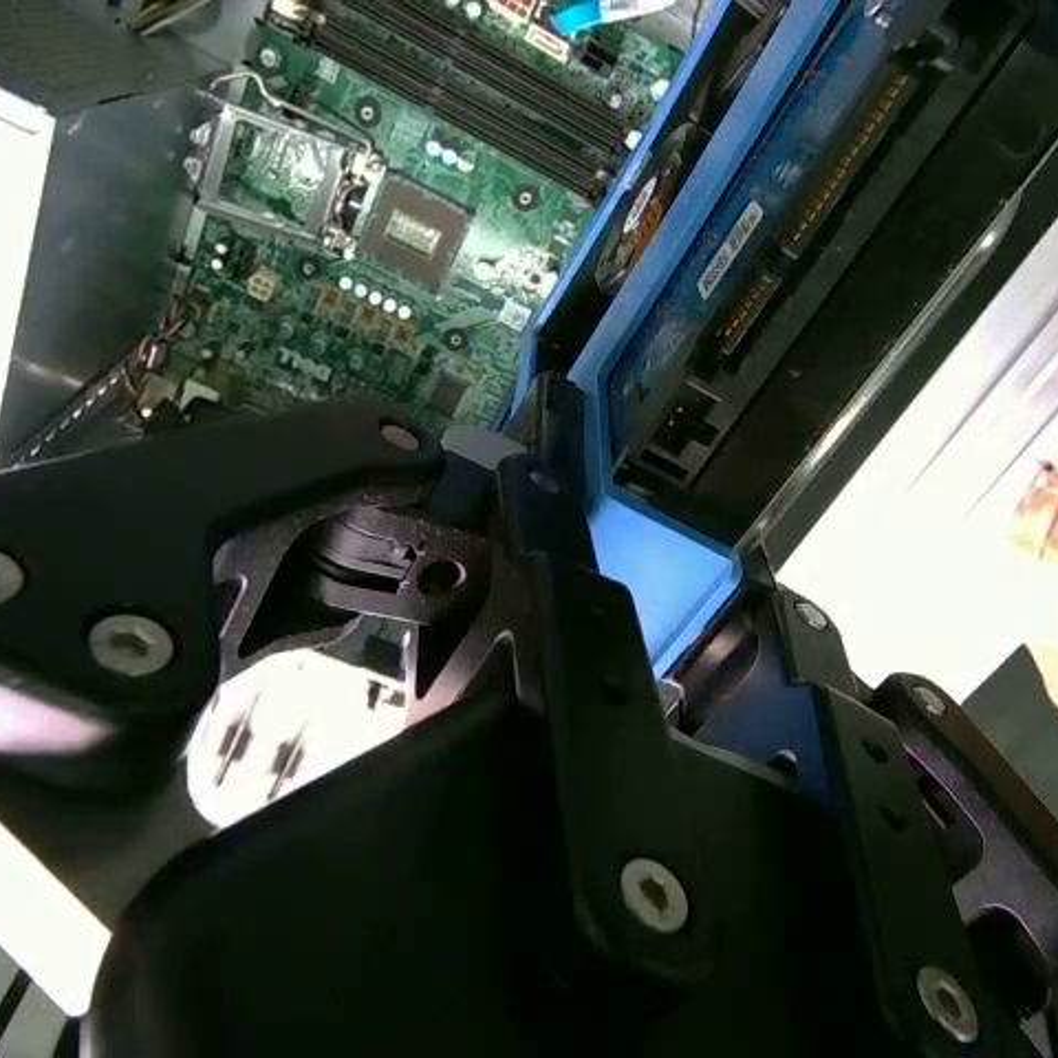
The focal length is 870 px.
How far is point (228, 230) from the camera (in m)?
0.391
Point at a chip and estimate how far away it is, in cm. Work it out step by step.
Pixel: (413, 232)
Opposite edges: (371, 212), (457, 252)
Size in pixels = √((457 - 371)² + (252 - 212)²) = 95 px
Physical size ≈ 4.1 cm
Distance from the camera = focal length × physical size / size in pixels = 870 × 4.1 / 95 = 37.5 cm
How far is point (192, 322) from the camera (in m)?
0.414
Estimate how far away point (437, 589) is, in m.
0.114
